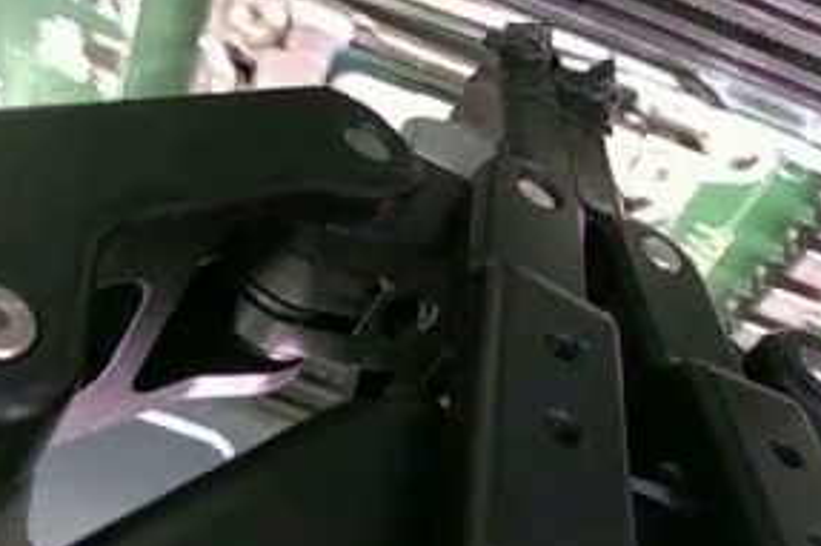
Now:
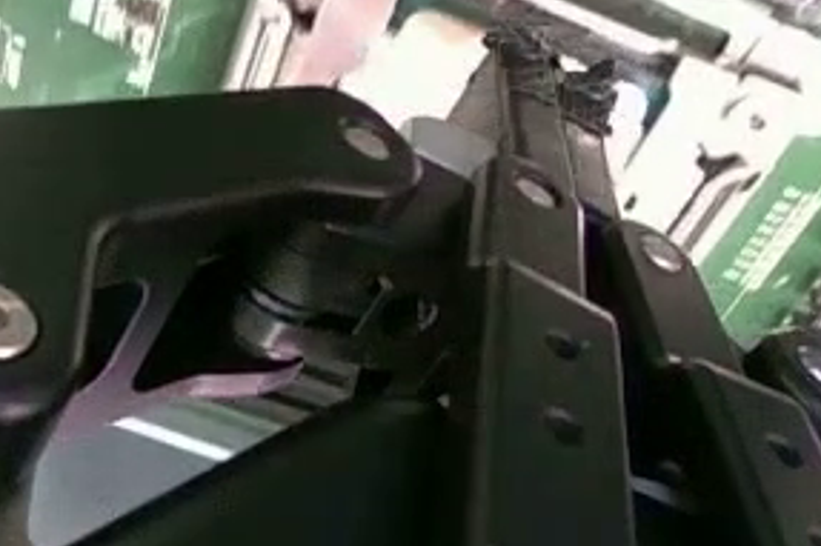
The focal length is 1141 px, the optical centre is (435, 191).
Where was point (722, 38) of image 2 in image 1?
[630, 98]
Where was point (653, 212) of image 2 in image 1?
hidden
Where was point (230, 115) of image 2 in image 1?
on the gripper
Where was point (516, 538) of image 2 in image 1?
on the gripper
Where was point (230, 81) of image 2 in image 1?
hidden
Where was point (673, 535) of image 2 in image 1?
on the gripper
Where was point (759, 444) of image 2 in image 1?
on the gripper
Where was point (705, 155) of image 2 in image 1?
hidden
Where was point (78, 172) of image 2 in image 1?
on the gripper
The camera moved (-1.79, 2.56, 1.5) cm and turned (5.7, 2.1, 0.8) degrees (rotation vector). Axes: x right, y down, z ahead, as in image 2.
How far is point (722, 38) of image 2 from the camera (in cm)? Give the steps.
Same point in image 1: (630, 98)
Lens distortion: small
Without the rotation = (630, 98) rotated by (-5.7, -2.1, -0.8) degrees = (586, 210)
Parallax in y = 210 - 38 = 172 px
Pixels from centre = 210 - 191 = 19 px
Depth = (focal length × move down - pixels from centre × move ahead) / parallax = (1141 × 2.56 - 19 × 1.5) / 172 = (2920.96 - 28.5) / 172 = 2892.46 / 172 = 16.8 cm
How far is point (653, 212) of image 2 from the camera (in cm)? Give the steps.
Same point in image 1: hidden, so can't triangulate
Depth by eye ≈ 18.2 cm
